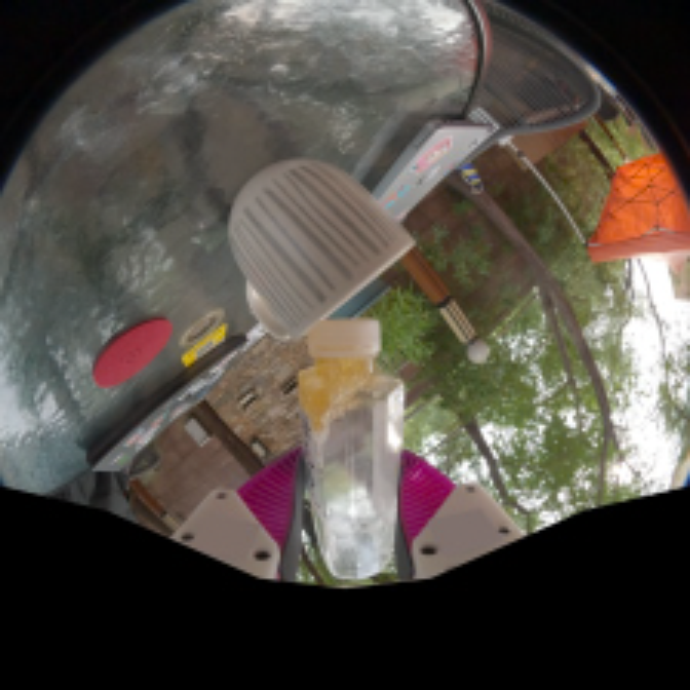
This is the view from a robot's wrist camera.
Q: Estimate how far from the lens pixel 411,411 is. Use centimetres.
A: It's about 332.6 cm away.
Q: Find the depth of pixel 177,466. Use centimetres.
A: Looks like 387.6 cm.
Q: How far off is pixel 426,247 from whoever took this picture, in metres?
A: That's 2.863 m.
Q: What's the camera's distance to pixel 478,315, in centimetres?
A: The camera is 294.5 cm from pixel 478,315.
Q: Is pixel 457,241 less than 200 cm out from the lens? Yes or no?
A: no
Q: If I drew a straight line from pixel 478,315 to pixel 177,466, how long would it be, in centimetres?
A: Around 551.2 cm.
